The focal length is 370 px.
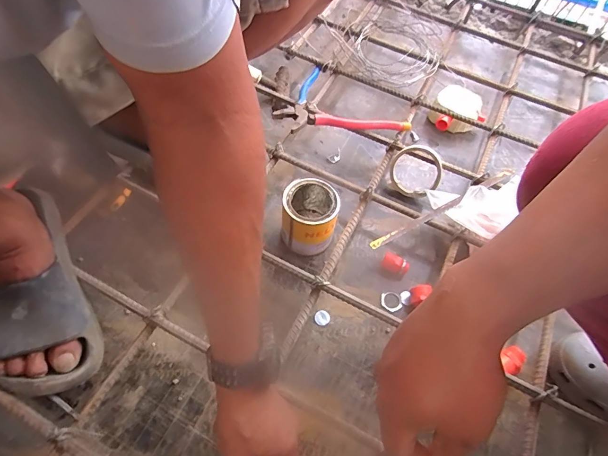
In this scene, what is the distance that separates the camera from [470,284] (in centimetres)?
23.3

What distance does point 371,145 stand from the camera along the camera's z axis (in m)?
0.724

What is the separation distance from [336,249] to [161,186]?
12.44 inches

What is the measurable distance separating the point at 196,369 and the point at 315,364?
16.1cm

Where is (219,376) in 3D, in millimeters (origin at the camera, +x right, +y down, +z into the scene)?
(-78, 136, 349)

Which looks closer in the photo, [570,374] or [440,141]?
[570,374]

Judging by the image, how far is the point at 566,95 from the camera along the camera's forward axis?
88.9cm

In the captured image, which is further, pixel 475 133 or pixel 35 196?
pixel 475 133

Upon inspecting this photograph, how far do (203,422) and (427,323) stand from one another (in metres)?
0.354

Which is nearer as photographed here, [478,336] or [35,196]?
[478,336]

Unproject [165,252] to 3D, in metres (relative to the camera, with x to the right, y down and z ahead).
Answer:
(-0.215, 0.038, 0.586)

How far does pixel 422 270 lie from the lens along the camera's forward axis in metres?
0.623

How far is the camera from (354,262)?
2.033 feet

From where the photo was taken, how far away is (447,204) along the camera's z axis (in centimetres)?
60.4

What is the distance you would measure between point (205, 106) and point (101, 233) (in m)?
0.425

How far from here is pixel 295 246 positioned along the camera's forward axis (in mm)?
593

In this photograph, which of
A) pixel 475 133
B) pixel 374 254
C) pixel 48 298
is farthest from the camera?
pixel 475 133

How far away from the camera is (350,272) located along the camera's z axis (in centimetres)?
61.4

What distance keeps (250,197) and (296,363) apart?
1.054 ft

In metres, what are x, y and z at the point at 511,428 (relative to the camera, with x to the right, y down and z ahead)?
(0.272, 0.262, 0.494)

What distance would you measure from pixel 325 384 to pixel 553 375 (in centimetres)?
31.2

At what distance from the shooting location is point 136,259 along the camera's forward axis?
0.575m

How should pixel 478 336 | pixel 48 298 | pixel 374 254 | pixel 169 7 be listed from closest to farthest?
pixel 169 7, pixel 478 336, pixel 48 298, pixel 374 254
